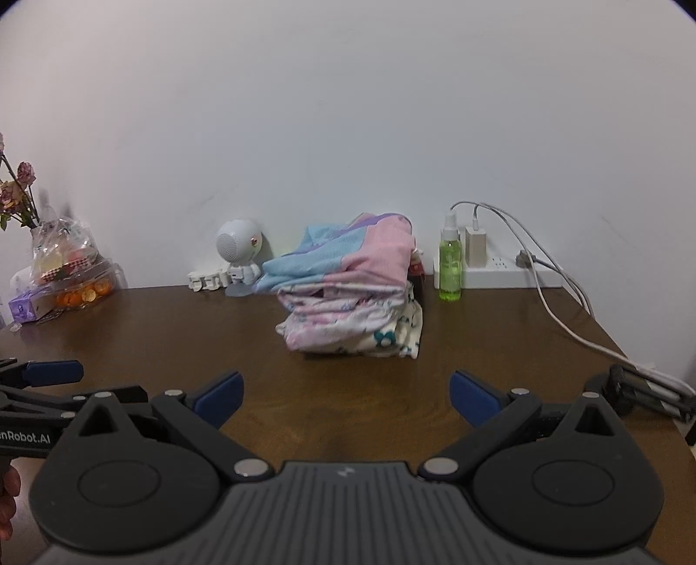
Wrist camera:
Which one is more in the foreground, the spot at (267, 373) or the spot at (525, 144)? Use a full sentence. Of the spot at (267, 373) and the spot at (525, 144), the shallower in depth is the spot at (267, 373).
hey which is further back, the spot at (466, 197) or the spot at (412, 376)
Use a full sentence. Looking at the spot at (466, 197) and the spot at (412, 376), the one further back is the spot at (466, 197).
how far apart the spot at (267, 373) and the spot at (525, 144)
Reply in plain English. Straight-line distance, the spot at (267, 373) to the spot at (525, 144): 50.6 centimeters.
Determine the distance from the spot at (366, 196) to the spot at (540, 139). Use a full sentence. The segment joining the spot at (366, 196) and the spot at (540, 139) has a length of 31.6 centimeters.
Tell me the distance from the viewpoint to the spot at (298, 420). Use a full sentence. The z-distance from the camera to the spot at (298, 420) is 27.3 centimeters.
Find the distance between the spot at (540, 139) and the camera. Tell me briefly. The spot at (540, 139) sits 41.6 centimeters from the camera.
